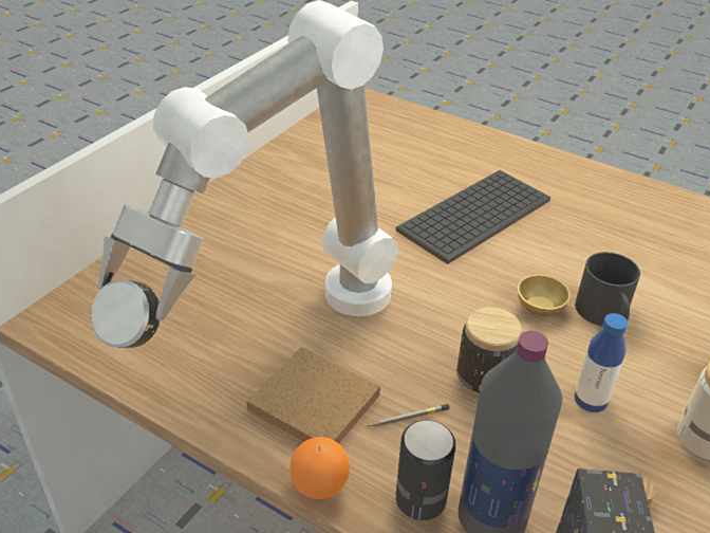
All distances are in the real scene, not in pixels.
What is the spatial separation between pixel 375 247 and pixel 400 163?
483 mm

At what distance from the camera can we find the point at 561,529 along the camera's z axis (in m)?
0.908

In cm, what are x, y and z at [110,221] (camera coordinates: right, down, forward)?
(-42.4, -7.8, 136.2)

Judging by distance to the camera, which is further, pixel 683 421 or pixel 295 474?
pixel 683 421

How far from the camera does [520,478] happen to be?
871mm

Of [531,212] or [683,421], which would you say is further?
[531,212]

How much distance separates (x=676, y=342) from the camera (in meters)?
1.242

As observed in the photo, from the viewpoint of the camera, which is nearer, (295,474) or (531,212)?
(295,474)

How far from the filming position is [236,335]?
1.231 m

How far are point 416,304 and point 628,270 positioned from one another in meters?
0.350

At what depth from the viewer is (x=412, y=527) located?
977 mm

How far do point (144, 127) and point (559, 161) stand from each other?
2.809 ft

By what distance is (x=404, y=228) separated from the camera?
1435 mm

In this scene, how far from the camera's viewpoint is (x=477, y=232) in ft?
4.685

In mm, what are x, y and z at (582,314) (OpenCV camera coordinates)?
(374, 79, 1278)

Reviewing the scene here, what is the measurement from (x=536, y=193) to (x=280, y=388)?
0.697 m

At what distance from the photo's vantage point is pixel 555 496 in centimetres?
101.6
